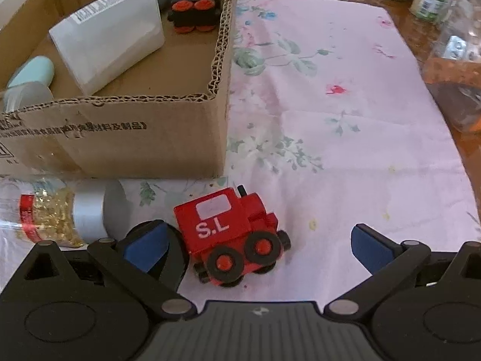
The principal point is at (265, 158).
Q1. Suppose the camera sits at the origin with axes x right, y up, z backward. Where, in m, is the red toy train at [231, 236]?
A1. (-0.015, -0.039, -0.140)

